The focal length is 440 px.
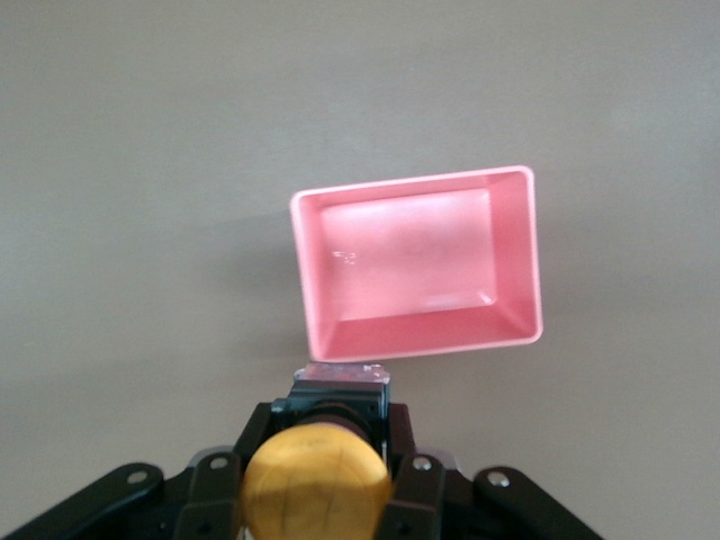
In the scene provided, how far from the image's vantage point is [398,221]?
0.333 m

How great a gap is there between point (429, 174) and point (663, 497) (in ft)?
1.093

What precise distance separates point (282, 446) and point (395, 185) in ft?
0.627

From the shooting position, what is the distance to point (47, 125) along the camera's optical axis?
13.01 inches

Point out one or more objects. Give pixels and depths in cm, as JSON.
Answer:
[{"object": "pink box", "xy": [417, 264], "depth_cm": 33.8}, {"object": "yellow button", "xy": [318, 477], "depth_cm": 10.7}]

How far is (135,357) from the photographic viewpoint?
355 millimetres

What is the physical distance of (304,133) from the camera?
0.327m

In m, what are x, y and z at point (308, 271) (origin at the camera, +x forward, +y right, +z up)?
(0.268, -0.033, 0.000)

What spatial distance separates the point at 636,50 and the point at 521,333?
8.83 inches

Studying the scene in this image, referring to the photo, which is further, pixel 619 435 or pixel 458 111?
pixel 619 435

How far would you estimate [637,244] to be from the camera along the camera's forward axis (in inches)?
13.12

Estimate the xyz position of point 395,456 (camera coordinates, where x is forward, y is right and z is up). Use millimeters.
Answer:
(123, 9, -52)

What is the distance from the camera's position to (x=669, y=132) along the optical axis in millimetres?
321

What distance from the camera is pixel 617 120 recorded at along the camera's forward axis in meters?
0.320

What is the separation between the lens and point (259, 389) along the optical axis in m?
0.357

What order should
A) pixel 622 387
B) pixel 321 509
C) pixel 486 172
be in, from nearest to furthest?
pixel 321 509 → pixel 486 172 → pixel 622 387

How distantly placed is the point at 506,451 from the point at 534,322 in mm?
144

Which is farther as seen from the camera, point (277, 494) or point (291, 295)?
point (291, 295)
